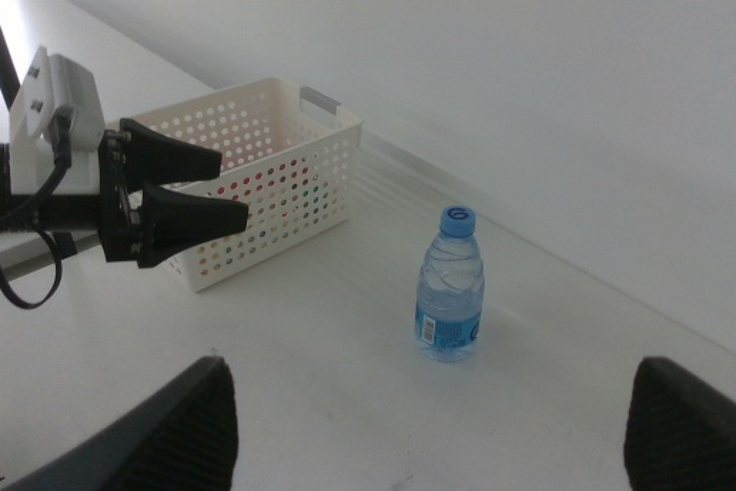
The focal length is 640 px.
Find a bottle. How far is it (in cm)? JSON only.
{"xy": [450, 286], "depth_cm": 58.3}
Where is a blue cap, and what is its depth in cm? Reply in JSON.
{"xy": [460, 217], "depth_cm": 56.3}
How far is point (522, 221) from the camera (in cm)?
81.3
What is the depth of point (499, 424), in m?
0.581
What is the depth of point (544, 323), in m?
0.694
